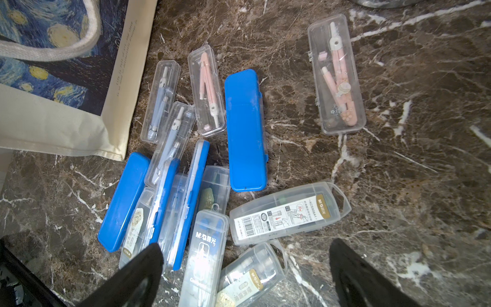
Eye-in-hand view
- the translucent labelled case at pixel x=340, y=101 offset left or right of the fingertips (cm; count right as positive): +10.9
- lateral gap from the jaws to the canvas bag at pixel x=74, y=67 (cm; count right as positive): -23.6
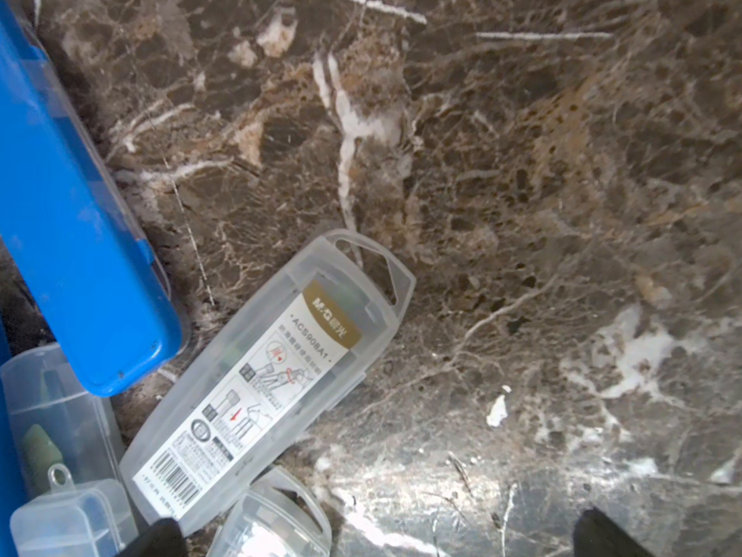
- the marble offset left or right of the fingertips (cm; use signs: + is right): +9.1
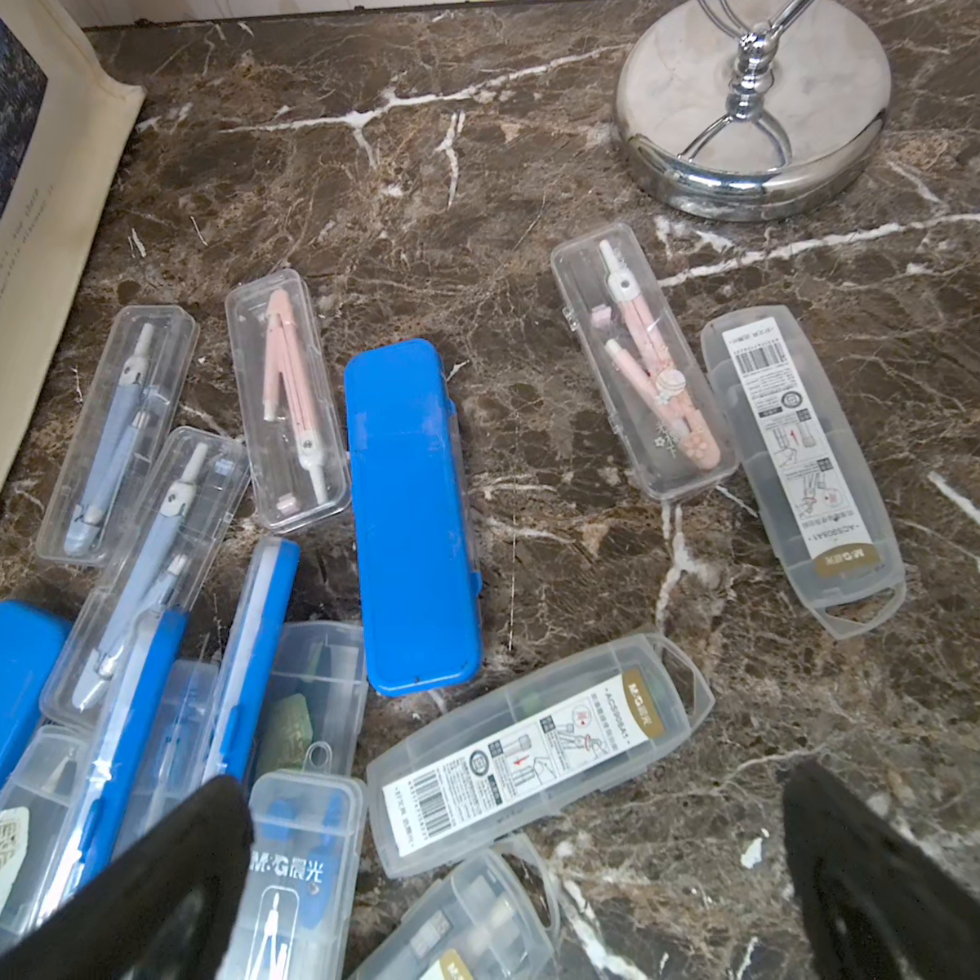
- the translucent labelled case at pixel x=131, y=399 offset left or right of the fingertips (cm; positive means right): -21.0
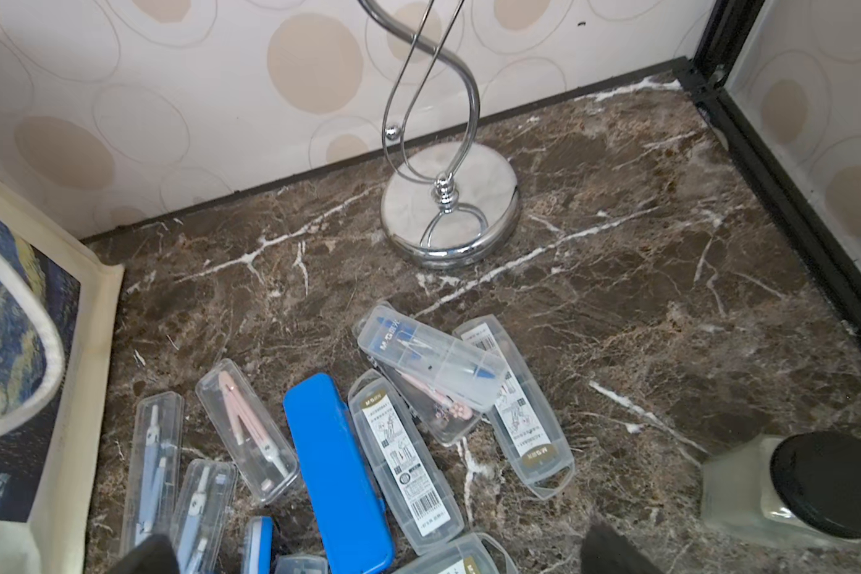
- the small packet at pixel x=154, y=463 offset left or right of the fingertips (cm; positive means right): -21.4
